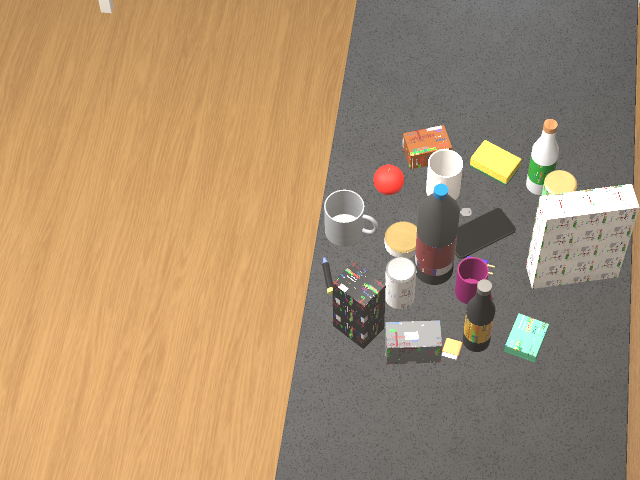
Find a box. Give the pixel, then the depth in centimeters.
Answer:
(358, 305), 290.0 centimeters

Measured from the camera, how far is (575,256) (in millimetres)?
3022

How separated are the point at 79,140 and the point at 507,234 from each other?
5.684ft

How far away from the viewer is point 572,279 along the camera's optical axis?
310.5 cm

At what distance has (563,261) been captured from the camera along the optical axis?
9.949ft

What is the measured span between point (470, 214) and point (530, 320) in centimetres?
31.8

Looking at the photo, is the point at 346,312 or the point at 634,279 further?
the point at 634,279

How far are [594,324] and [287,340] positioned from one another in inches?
46.23

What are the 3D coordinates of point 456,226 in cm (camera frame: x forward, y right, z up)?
(296.3, 29.0, 2.9)

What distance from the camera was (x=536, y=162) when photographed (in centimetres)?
315.9

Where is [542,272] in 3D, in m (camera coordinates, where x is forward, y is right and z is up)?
(3.059, 0.489, -0.071)

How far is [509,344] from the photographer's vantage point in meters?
3.01

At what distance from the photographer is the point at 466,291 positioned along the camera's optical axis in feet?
10.02

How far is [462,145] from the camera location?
3335mm

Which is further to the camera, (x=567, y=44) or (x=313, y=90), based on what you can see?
(x=313, y=90)

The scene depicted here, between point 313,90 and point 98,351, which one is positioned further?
point 313,90

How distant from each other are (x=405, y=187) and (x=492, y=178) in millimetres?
207

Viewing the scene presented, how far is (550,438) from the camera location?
2.92m
